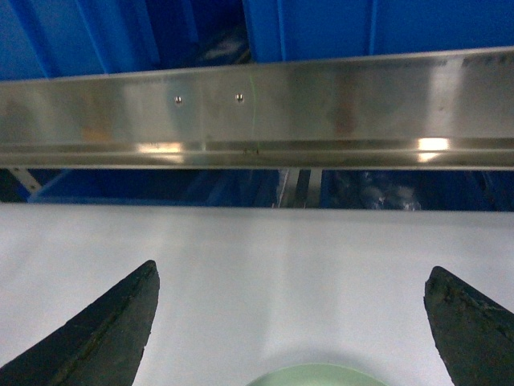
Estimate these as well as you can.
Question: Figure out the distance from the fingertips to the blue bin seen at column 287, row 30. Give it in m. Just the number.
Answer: 0.205

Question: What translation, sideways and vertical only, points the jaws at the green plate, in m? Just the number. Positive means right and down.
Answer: (0.030, 0.161)

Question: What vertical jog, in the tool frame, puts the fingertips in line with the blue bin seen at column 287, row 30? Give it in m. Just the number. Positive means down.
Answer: -0.061

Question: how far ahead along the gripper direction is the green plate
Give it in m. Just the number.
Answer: 0.065

